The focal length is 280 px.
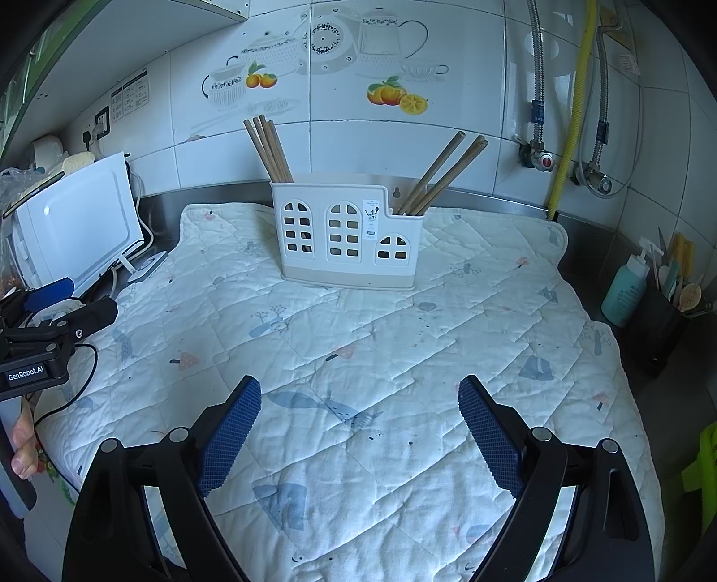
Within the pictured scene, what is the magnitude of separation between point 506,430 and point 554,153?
51.9 cm

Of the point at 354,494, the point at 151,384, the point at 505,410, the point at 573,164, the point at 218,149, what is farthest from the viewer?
the point at 218,149

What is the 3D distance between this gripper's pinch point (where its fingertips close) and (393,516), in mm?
120

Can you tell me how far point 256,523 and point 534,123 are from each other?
23.88 inches

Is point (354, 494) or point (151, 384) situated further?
point (151, 384)

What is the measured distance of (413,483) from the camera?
174mm

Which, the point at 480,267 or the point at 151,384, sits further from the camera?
the point at 480,267

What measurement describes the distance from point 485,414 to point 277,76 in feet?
1.793

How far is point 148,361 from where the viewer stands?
0.832 feet

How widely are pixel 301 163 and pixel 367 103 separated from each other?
0.162m

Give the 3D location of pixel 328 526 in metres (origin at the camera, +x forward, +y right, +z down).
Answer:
(0.146, -0.020, 0.155)

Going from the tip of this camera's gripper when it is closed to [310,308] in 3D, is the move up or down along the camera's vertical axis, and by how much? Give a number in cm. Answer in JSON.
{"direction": "up", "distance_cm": 3.2}

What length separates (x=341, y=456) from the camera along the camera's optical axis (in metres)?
0.193

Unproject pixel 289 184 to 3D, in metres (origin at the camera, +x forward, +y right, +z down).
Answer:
(0.305, -0.082, -0.145)

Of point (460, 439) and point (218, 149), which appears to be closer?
point (460, 439)

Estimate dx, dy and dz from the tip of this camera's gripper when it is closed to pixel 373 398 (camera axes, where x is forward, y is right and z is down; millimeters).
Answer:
(109, 13, 48)

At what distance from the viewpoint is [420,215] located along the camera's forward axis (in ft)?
1.038

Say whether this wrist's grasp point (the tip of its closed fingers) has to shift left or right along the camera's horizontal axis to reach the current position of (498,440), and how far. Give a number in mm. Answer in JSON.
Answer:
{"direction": "right", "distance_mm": 42}

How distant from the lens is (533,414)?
0.211 m

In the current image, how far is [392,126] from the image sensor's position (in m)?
0.388

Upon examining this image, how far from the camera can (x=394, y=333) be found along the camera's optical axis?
307 mm

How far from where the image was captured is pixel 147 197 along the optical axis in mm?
508

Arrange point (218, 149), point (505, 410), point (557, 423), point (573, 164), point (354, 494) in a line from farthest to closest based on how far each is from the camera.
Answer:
point (218, 149) > point (573, 164) > point (557, 423) > point (354, 494) > point (505, 410)

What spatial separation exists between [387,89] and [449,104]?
4.11 inches

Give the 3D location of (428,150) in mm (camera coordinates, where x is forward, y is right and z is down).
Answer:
(404, 120, -261)

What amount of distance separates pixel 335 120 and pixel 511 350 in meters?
0.444

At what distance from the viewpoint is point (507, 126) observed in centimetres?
34.4
